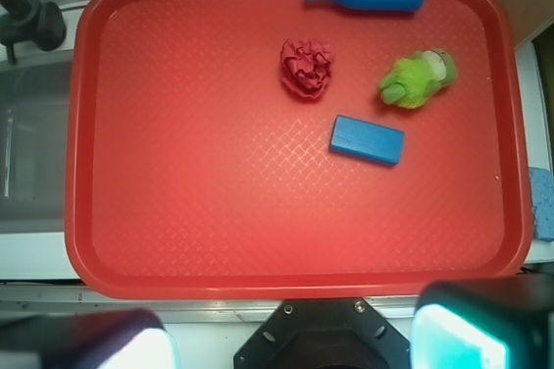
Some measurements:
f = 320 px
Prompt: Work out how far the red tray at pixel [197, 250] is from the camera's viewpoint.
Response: 29.1 centimetres.

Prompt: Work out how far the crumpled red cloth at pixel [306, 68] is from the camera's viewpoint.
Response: 27.1 centimetres.

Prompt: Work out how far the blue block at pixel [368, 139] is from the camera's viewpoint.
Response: 28.5 centimetres.

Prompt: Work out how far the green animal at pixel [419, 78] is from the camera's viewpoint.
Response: 27.0 centimetres.

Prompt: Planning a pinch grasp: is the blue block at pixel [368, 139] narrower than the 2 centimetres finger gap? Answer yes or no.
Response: No

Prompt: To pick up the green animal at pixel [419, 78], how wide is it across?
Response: Approximately 4.3 centimetres.

